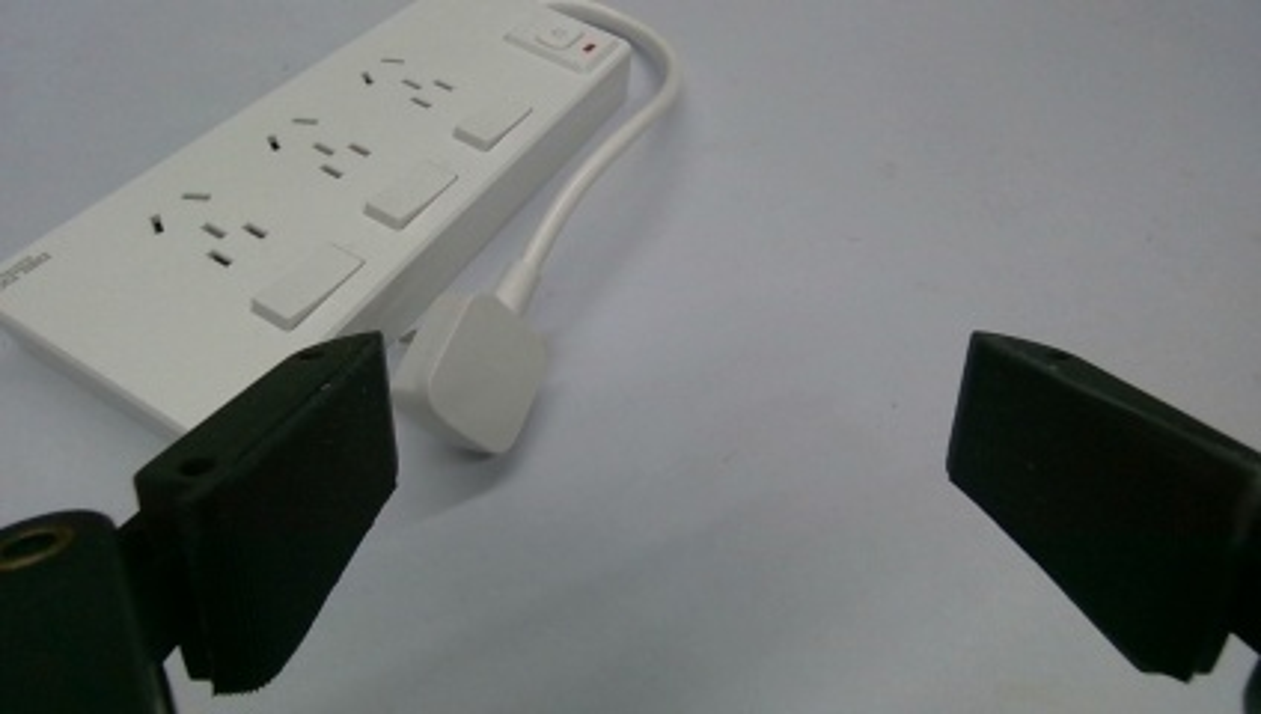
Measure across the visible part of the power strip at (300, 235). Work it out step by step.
True size ~ 21.1 cm
Edges: (79, 375), (614, 38)
Size in the image = sqrt((614 - 79)**2 + (375 - 38)**2) = 632 px
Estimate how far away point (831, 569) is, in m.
0.178
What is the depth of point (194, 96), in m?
0.248
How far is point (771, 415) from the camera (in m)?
0.203
